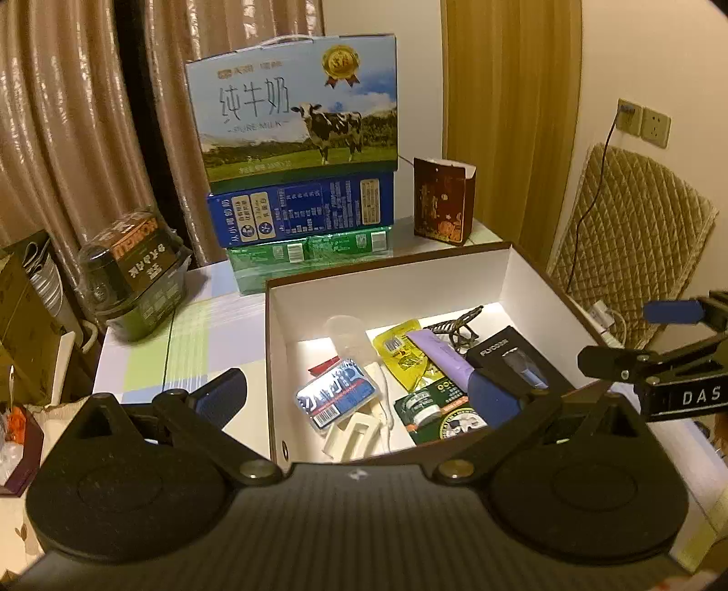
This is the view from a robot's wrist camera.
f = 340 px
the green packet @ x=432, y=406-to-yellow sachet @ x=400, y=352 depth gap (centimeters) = 7
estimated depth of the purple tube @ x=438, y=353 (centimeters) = 40
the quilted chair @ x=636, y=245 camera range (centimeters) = 66
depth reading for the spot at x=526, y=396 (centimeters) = 9
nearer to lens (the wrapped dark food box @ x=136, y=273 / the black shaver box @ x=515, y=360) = black shaver box
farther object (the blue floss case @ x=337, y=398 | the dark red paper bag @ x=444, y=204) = dark red paper bag
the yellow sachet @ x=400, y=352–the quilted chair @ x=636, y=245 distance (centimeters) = 74
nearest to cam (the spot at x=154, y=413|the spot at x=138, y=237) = spot at x=154, y=413
